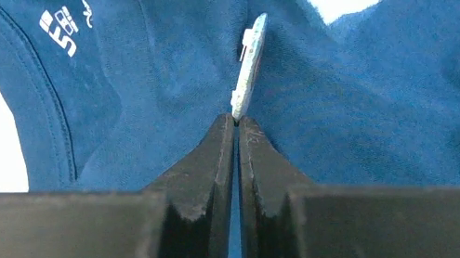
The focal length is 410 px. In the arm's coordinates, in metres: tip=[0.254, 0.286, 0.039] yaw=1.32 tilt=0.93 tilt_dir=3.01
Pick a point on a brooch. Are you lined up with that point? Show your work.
Brooch: at (250, 64)
Spot straight below the gripper: (246, 122)
Error right in the image ≈ 0.005 m
Error up in the image ≈ 0.023 m
Image right, in the arm's axes = (cos(yaw), sin(yaw)) = (cos(1.32), sin(1.32)) = (0.248, 0.969)
Image up, in the arm's axes = (-sin(yaw), cos(yaw)) = (-0.969, 0.248)
Move = error right × image right + error up × image up = 0.005 × (0.248, 0.969) + 0.023 × (-0.969, 0.248) = (-0.021, 0.011) m
Target = tip + move = (0.254, 0.286) + (-0.021, 0.011) = (0.233, 0.297) m
Distance to move = √((-0.021)² + 0.011²) = 0.024 m
Lined up (within 0.02 m)? 0.024 ≥ 0.02, so no
